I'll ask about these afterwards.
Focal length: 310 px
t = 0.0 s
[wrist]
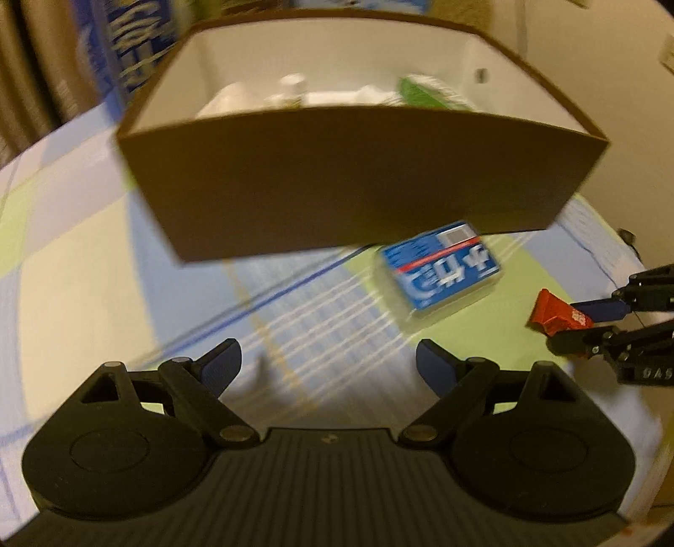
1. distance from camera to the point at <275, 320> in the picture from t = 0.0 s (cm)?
20.4 cm
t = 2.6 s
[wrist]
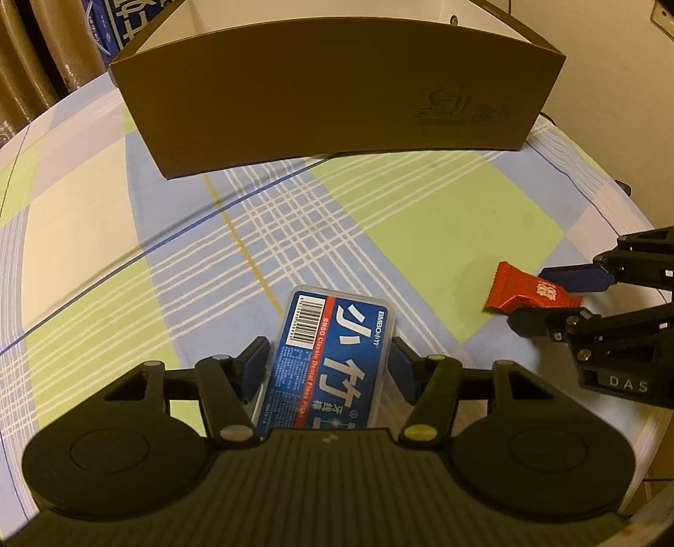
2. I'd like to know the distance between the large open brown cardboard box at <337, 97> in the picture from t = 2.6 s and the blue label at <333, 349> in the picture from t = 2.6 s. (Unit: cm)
16.5 cm
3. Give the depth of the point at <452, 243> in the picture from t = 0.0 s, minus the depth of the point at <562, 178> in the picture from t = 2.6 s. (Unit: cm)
-4.4 cm
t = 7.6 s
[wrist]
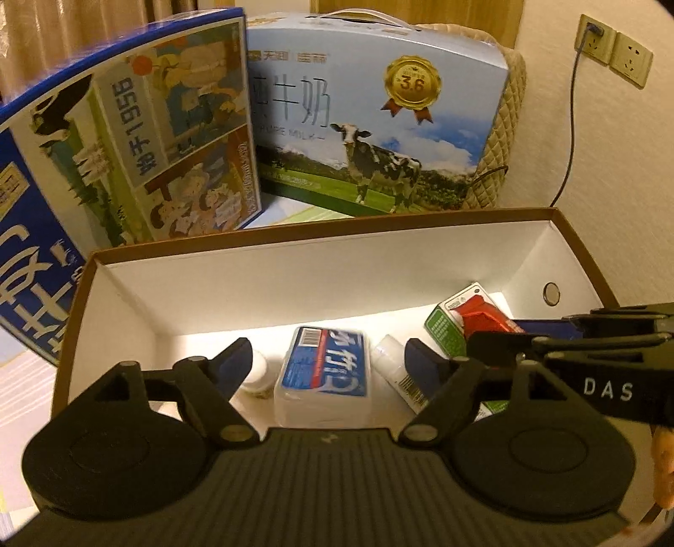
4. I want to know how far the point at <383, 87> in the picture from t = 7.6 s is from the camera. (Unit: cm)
22.5 cm
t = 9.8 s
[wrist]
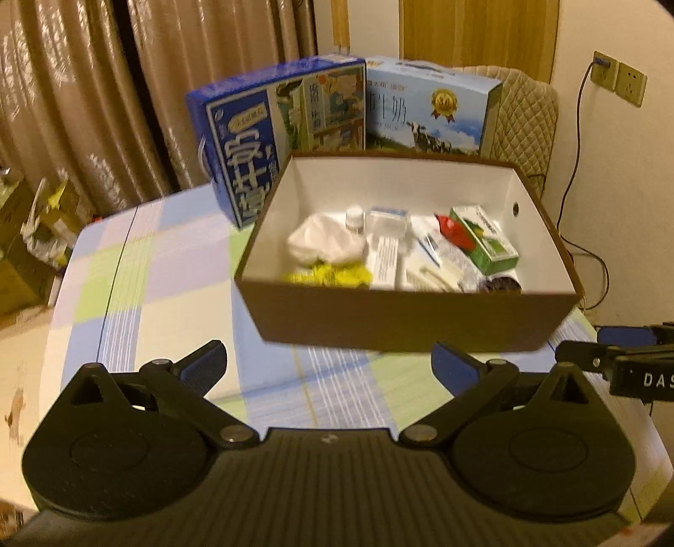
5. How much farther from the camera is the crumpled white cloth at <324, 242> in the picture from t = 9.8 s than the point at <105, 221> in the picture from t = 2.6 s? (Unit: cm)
17.7 cm
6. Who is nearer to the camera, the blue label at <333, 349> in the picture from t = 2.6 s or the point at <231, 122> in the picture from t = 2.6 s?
the blue label at <333, 349> in the picture from t = 2.6 s
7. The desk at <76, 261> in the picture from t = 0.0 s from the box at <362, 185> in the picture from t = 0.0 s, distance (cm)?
25.4 cm
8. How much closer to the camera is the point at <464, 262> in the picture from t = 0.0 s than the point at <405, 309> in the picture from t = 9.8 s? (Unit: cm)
7.9 cm
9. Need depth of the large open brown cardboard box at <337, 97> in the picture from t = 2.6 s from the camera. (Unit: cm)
19.6 cm
